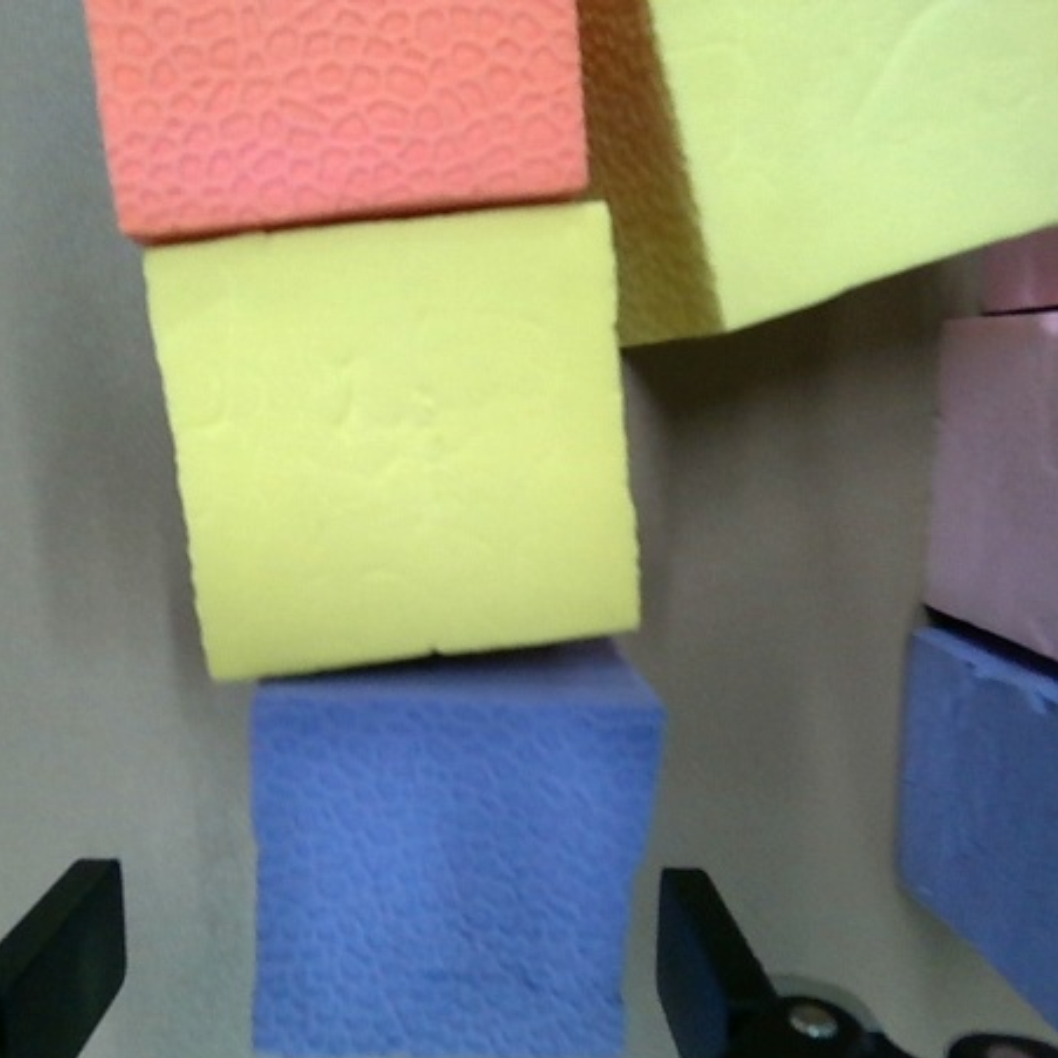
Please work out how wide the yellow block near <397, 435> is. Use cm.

6.0

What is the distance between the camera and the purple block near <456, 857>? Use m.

0.123

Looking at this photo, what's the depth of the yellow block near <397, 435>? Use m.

0.121

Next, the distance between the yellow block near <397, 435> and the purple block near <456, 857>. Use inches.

2.3

